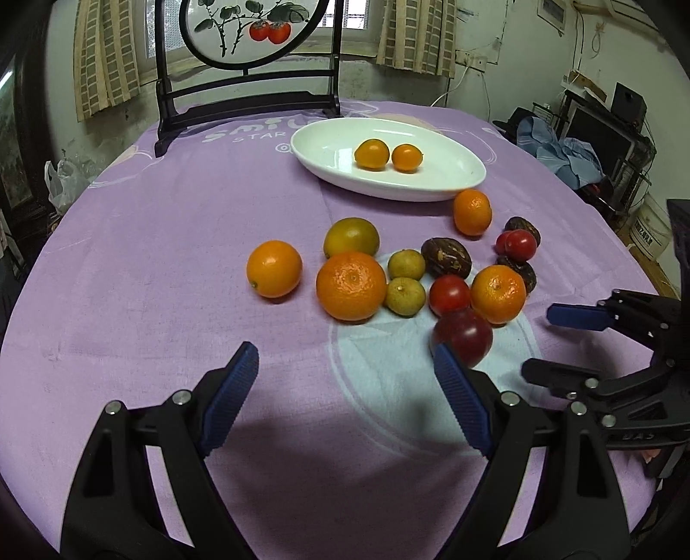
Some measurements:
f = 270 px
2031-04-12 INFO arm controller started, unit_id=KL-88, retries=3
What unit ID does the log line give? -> The log line gives the unit ID as KL-88.
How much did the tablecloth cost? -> Can't tell from the photo
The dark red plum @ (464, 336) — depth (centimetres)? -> 13.2cm
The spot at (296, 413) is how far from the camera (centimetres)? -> 12.7cm
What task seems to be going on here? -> A robot seems to be sorting fruit, perhaps moving some of it onto a dish.
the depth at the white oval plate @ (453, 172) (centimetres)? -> 32.6cm
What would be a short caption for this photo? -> Robot grippers at a table of fruit
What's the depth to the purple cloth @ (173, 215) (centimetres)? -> 23.0cm
